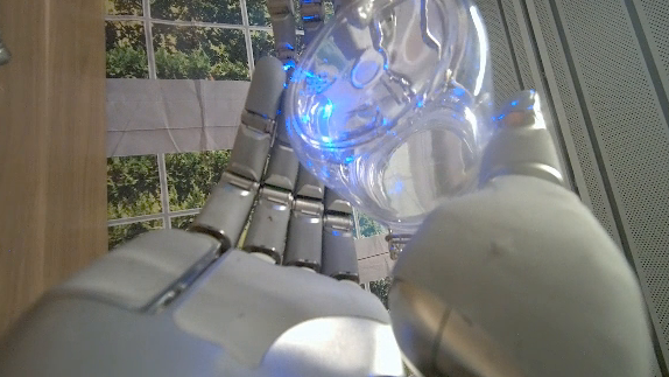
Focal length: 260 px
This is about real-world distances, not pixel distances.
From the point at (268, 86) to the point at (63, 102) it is 45.5 cm.
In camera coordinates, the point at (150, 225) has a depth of 50.5 cm.
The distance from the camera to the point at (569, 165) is 104.0 cm.
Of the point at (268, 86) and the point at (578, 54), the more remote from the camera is the point at (578, 54).
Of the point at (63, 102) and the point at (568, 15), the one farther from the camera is the point at (568, 15).
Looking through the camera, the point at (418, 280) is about 5.1 cm away.
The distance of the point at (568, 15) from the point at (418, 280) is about 146.2 cm.
